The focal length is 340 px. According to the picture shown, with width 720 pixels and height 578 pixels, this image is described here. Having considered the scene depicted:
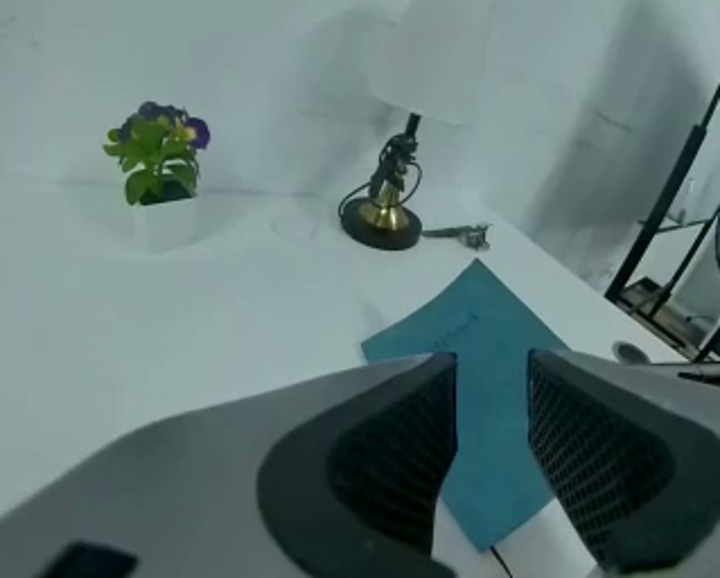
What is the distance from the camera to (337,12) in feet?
1.313

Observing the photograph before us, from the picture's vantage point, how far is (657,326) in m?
1.661

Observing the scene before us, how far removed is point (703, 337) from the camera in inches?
65.73

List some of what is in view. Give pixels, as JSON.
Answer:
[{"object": "teal cover", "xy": [477, 353]}]

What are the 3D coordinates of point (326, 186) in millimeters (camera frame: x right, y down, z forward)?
(-64, -173, 600)

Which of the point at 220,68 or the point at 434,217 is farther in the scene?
the point at 434,217

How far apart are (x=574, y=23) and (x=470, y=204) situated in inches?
19.79

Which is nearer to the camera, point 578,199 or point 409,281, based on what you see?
point 409,281

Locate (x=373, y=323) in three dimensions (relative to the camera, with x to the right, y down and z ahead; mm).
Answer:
(15, 40, 419)

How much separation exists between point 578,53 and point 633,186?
2.788 ft

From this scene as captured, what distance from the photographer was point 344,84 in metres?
0.483

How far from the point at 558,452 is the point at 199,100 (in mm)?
538

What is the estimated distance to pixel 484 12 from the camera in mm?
315

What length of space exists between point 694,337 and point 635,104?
6.318ft

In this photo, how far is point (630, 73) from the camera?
2.104ft

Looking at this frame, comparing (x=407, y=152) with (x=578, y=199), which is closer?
(x=407, y=152)

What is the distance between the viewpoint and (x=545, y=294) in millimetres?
508

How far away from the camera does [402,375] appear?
0.332 ft
